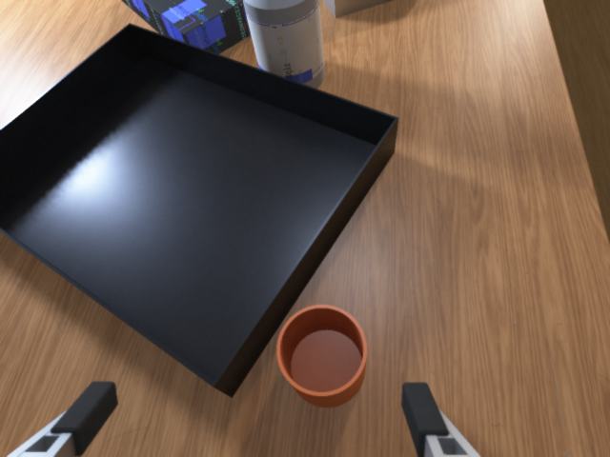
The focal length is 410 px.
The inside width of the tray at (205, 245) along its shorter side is 9.1in.
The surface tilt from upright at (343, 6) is 0 degrees.
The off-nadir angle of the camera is 31 degrees.
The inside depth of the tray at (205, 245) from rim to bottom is 1.5in.
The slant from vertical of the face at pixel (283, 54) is 0 degrees.
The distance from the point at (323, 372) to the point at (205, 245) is 5.4in.
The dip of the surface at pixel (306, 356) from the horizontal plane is 0 degrees.
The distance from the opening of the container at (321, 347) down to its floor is 1.8in.
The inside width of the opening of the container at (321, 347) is 1.9in.
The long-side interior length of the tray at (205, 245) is 12.0in.
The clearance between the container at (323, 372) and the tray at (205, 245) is 0.7in.
